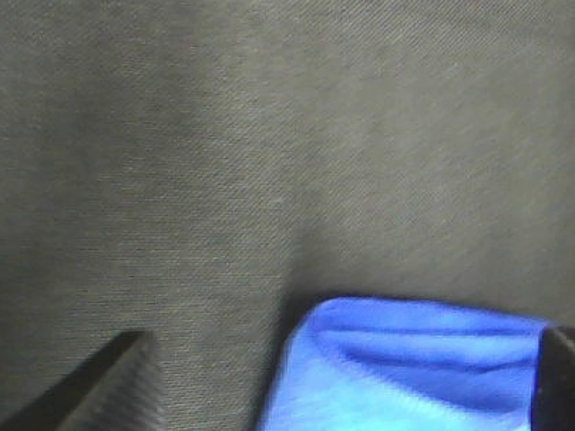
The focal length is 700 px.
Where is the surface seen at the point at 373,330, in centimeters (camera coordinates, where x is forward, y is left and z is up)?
(30.2, -3.7, -5.0)

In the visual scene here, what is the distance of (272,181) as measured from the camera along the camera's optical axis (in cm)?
29.5

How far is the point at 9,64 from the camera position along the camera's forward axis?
0.859 ft

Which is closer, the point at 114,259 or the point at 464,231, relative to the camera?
the point at 114,259

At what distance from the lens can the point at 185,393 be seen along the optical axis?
0.282 metres

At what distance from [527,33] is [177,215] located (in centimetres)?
19.6

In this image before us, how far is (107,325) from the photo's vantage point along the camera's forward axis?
0.273 meters

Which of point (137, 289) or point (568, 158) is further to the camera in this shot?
point (568, 158)

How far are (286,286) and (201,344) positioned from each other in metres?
0.042

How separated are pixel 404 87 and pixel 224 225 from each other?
4.13 inches

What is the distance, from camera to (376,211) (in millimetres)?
310

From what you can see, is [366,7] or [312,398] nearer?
[312,398]

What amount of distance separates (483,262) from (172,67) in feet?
0.549

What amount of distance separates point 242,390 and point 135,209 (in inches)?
3.33

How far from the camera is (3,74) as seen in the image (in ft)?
0.858

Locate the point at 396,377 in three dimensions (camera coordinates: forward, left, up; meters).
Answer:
(0.304, -0.047, -0.070)

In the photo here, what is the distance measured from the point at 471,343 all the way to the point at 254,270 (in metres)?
0.107

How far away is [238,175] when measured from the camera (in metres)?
0.291

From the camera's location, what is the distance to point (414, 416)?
0.259 meters

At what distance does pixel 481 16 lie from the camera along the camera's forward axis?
33.2 cm

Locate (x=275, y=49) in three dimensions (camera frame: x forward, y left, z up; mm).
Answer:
(296, 5, 70)
